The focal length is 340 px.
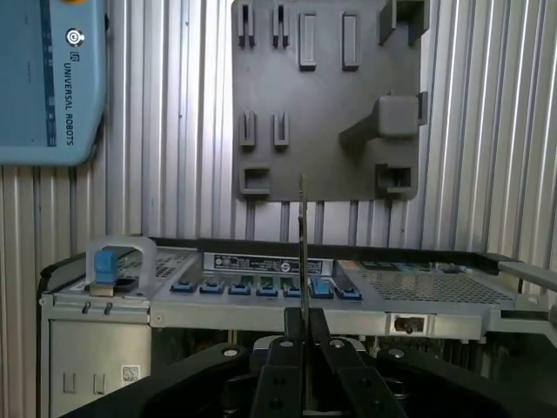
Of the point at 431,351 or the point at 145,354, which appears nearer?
the point at 145,354

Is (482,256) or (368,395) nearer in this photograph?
(368,395)

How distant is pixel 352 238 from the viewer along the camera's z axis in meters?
0.396

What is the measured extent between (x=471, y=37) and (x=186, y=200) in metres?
0.371

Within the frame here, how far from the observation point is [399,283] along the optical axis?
0.973 feet

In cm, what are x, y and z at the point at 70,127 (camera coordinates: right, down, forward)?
(-20.7, -8.5, 33.8)

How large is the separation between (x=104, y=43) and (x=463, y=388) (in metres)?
0.395

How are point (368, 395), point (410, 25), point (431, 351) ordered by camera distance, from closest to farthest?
point (368, 395) < point (410, 25) < point (431, 351)

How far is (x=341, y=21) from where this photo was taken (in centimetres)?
36.8

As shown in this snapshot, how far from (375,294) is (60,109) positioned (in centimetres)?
34.2

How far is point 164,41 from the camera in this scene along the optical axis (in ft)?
1.211

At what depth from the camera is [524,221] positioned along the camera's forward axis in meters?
0.399

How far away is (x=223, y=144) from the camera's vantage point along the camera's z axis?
0.382 meters

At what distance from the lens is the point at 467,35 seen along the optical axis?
0.383 meters

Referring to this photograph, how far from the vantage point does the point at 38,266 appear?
1.251ft

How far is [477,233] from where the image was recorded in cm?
40.0

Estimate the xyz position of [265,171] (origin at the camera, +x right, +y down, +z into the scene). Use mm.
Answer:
(-13, -44, 368)

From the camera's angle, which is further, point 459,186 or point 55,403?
point 459,186

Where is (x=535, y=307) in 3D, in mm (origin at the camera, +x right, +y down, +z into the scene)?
(190, 70, 249)

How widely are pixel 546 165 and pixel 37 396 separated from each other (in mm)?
647

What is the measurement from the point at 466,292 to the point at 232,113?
28.5 cm

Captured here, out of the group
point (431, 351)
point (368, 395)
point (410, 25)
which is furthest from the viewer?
point (431, 351)

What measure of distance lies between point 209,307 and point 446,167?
12.40 inches
